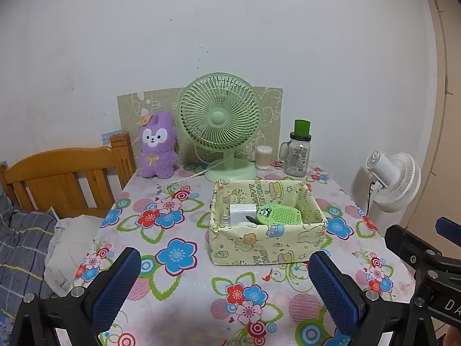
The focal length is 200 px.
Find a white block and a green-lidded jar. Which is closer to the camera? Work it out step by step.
White block: pixel (242, 211), depth ≈ 42.0 cm
Green-lidded jar: pixel (298, 156), depth ≈ 62.5 cm
Depths: 42.0 < 62.5
Closer: white block
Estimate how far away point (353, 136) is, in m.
0.751
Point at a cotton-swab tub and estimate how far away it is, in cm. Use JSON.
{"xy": [263, 157], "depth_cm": 69.2}
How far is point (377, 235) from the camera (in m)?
0.395
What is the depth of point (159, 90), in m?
0.618
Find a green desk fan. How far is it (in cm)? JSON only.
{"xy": [221, 126], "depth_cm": 48.5}
